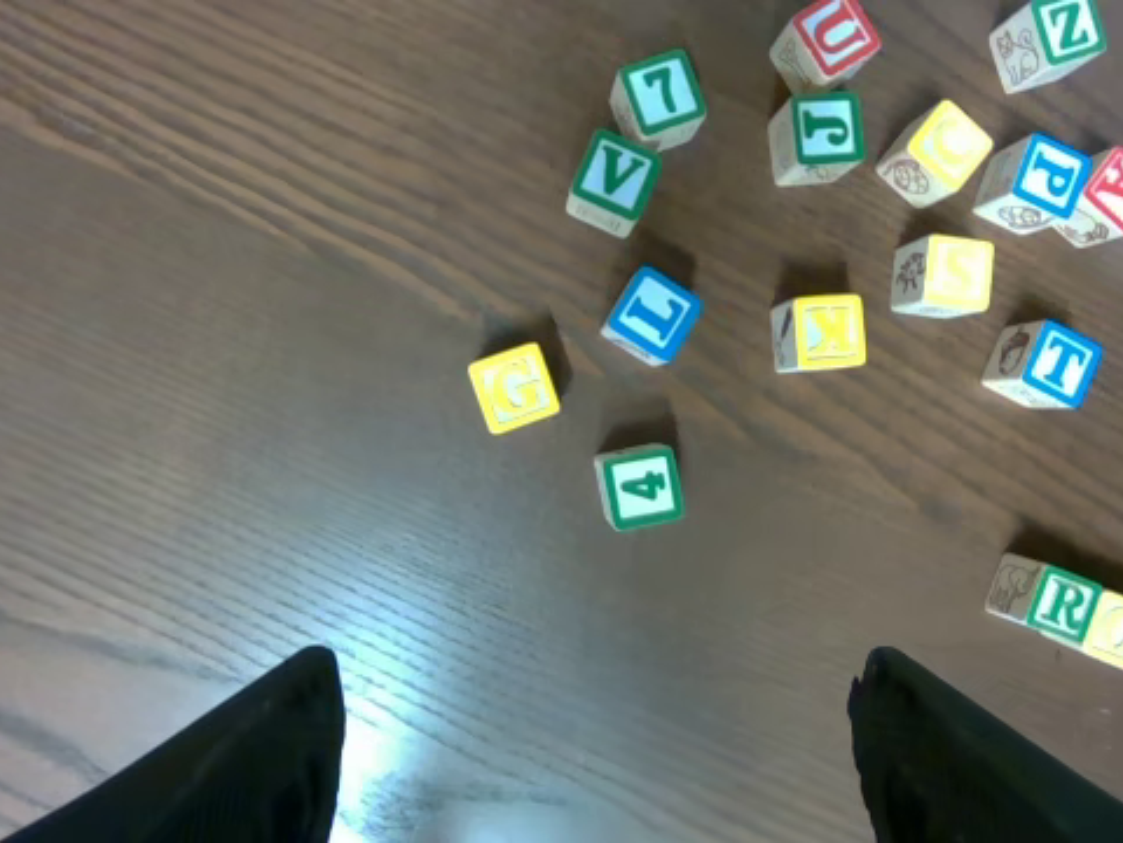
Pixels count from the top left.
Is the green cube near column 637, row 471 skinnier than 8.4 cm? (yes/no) yes
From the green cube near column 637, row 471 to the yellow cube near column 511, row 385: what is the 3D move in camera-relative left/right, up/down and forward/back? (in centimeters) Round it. left: 5 cm, up: 4 cm, back: 1 cm
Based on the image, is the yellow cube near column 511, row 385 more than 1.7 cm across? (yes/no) yes
